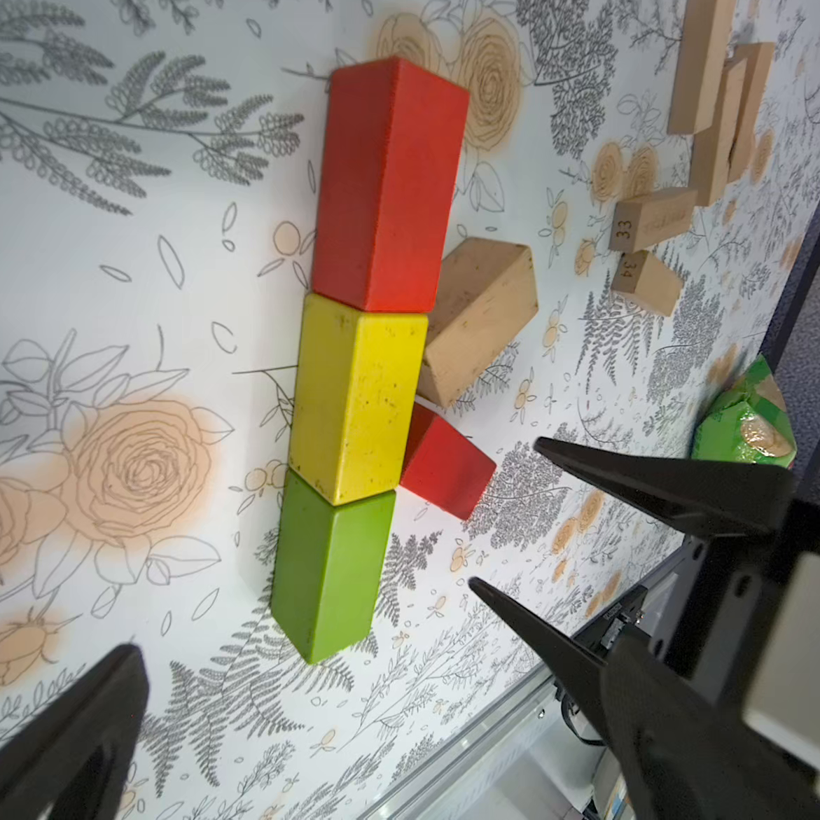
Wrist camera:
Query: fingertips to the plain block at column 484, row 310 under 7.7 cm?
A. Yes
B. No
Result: B
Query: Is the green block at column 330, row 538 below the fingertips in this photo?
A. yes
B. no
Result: B
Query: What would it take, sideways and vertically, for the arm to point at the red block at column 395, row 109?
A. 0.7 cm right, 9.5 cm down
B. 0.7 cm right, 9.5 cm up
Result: B
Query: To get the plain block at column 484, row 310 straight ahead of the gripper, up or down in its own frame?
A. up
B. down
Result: A
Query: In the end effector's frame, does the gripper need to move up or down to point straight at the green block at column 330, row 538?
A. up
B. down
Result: B
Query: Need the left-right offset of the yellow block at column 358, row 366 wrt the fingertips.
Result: 0.3 cm left
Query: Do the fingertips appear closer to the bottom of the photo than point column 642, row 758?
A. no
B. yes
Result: A
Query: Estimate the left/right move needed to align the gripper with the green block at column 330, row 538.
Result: 1.2 cm left
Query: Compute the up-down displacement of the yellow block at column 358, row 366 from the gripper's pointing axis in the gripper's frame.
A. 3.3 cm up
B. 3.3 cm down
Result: A
